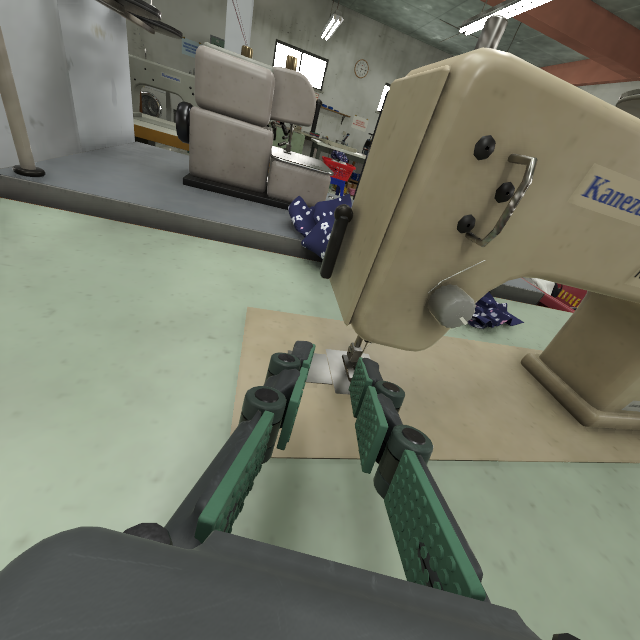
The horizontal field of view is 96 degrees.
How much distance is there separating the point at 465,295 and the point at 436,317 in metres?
0.021

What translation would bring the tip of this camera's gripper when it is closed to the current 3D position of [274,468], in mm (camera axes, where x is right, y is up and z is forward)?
(-37, -62, 20)

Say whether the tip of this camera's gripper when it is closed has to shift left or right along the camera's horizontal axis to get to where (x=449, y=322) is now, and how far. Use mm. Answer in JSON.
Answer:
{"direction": "right", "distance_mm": 73}

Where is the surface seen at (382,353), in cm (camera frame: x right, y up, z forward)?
(7.1, -3.8, 32.2)

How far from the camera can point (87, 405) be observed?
18.8 centimetres

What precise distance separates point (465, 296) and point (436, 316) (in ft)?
0.065

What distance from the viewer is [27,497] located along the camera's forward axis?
0.142 metres

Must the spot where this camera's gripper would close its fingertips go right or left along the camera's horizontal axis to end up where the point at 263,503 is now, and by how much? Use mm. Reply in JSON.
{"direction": "left", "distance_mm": 41}

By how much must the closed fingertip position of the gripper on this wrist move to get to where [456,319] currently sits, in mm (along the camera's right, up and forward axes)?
(77, 36, 8)

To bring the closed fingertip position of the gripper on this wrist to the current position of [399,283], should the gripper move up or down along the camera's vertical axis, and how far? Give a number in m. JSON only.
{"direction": "up", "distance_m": 0.059}

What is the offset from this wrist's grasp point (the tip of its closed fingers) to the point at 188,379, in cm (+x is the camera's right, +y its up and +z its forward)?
(-11.1, -1.1, 5.9)

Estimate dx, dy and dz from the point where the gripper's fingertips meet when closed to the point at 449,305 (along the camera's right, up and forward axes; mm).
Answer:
(69, 44, 2)

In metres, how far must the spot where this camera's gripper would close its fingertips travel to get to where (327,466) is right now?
0.073

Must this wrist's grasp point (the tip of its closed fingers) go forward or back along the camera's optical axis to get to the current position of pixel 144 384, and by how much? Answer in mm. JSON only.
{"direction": "forward", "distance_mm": 45}

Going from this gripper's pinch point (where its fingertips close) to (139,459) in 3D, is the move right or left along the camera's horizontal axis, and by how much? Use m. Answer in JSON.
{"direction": "left", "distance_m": 0.115}

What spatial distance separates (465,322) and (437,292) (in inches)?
0.99

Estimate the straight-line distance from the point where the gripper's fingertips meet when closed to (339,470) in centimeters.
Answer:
7.6

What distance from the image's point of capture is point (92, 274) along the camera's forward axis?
0.301 metres

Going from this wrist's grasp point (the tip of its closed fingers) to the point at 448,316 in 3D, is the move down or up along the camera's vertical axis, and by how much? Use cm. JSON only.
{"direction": "up", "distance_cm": 3.8}

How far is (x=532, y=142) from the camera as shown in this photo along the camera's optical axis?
0.140 m
